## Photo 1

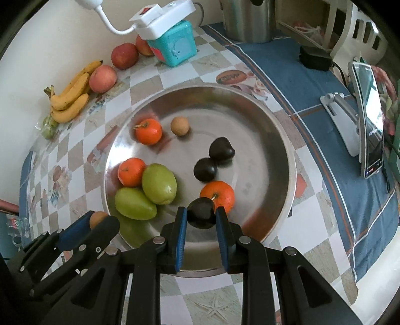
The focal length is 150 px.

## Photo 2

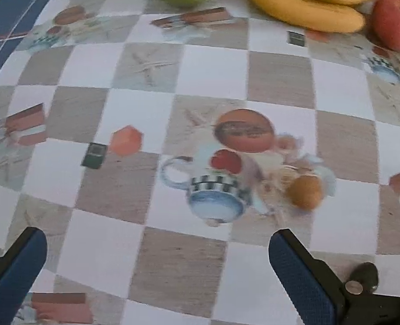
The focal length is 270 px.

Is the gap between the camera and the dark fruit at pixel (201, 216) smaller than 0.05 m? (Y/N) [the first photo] N
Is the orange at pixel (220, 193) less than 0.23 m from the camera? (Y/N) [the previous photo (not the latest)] Y
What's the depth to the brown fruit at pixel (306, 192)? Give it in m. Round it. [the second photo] about 0.18 m
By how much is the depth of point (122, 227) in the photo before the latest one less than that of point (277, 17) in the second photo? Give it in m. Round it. 0.10 m
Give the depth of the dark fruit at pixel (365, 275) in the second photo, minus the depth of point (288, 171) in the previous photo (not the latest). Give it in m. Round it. 0.03 m
